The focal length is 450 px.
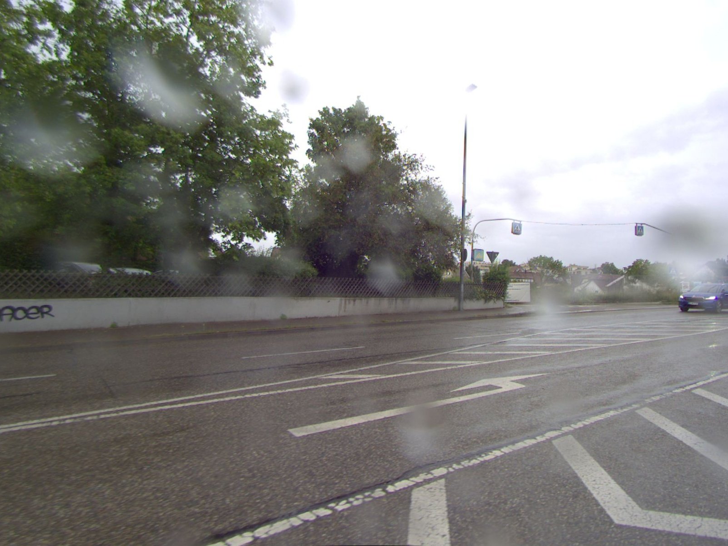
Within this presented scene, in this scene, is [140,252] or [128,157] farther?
[140,252]

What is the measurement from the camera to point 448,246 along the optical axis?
20.7 m

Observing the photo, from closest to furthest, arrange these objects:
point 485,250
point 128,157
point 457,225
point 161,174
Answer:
point 128,157, point 161,174, point 457,225, point 485,250

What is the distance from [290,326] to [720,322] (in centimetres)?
1593

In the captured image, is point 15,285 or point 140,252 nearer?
point 15,285

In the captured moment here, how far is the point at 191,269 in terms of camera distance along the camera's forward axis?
16.9 meters

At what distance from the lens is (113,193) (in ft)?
41.9

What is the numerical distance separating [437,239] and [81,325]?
13946mm

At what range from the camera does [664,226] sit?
126 ft

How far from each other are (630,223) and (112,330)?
126 ft

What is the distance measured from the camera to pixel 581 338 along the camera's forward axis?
1175cm

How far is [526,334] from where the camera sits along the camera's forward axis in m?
12.5

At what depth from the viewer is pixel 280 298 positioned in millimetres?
16099

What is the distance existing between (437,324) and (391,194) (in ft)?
23.4

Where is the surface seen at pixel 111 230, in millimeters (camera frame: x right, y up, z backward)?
(-7444, 1208, -13427)

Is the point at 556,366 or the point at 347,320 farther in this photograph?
the point at 347,320

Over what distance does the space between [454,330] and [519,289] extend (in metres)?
30.2

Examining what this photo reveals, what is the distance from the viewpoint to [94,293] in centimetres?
1303

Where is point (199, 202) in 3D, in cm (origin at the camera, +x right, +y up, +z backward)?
(-544, 225, -1504)

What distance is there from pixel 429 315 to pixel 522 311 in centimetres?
589

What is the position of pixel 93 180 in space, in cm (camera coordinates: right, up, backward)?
(-729, 239, -1227)

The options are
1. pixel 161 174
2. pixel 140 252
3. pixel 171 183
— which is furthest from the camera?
pixel 140 252

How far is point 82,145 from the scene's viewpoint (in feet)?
41.1
